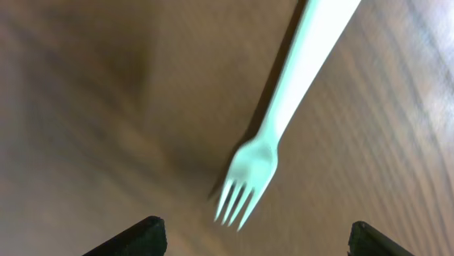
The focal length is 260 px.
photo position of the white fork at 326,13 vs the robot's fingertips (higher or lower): Higher
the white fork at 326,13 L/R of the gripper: Right
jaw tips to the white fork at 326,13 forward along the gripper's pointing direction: 65 mm
